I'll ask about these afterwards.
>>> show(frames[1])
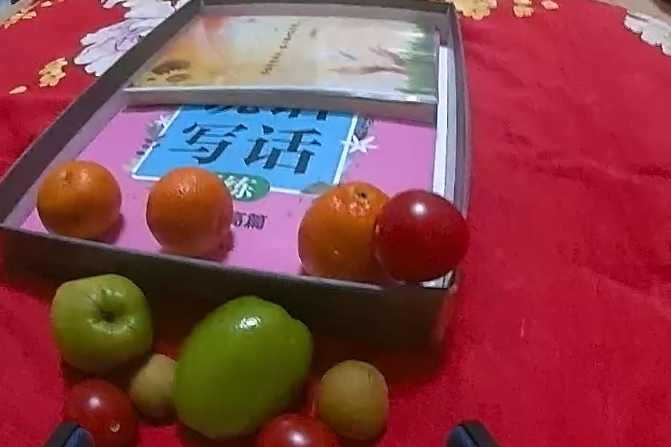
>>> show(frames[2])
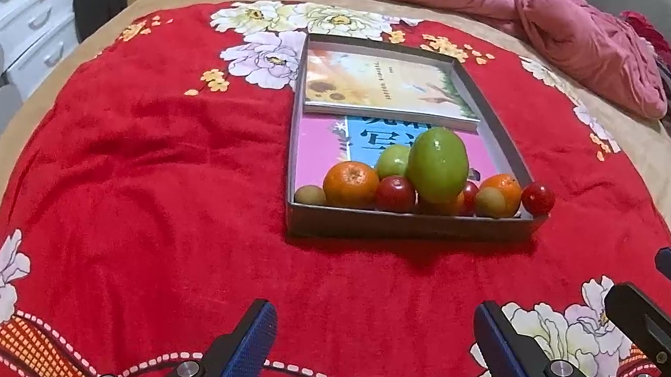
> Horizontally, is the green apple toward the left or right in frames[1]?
left
